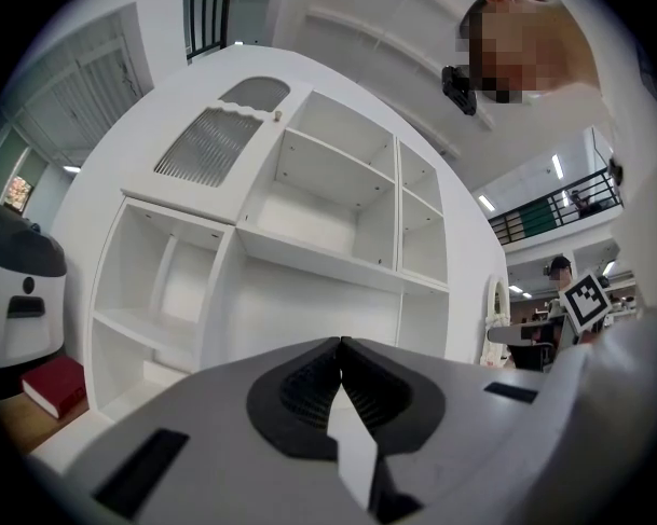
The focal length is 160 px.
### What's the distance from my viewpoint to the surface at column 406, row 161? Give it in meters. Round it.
0.67 m

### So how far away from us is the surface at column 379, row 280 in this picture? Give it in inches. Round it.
20 in

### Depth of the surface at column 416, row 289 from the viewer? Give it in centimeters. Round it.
54 cm

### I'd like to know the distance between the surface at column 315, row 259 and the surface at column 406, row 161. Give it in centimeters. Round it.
70 cm

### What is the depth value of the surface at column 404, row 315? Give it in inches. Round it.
27 in

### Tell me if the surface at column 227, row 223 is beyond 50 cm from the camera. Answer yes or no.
no

